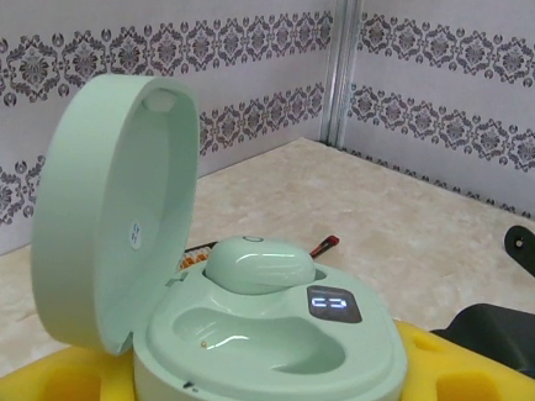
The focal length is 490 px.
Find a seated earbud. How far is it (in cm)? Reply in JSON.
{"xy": [249, 265], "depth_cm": 8.7}
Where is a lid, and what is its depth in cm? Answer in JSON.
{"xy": [104, 204], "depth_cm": 5.4}
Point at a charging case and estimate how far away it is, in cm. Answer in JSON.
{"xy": [287, 376], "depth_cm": 5.8}
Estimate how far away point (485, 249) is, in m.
0.63
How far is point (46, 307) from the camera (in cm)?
5.8
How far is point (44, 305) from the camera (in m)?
0.06
